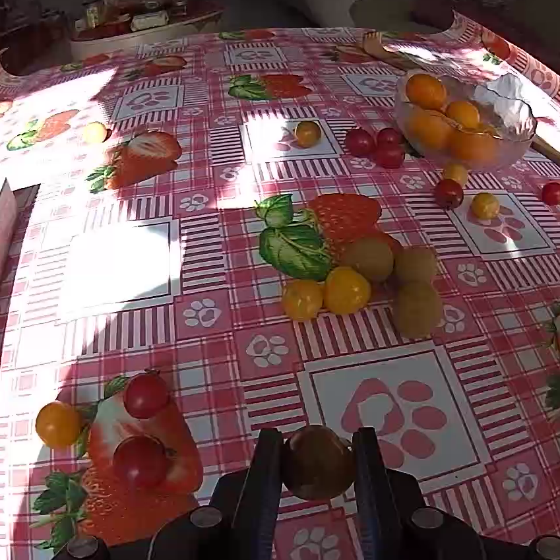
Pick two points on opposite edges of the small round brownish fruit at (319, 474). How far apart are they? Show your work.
Real size ≈ 2.2 cm
Endpoints: (319, 425), (319, 502)
Size in pixels = 502 - 425 = 77 px
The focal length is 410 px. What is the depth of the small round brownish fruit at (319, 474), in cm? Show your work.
Distance = focal length · real size / size in pixels = 410 · 2.2 / 77 = 11.7 cm
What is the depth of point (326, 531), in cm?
14.7
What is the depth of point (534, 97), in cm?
40.7
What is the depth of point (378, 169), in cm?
28.4
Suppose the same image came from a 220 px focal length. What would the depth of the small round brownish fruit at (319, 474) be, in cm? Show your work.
Distance = focal length · real size / size in pixels = 220 · 2.2 / 77 = 6.3 cm
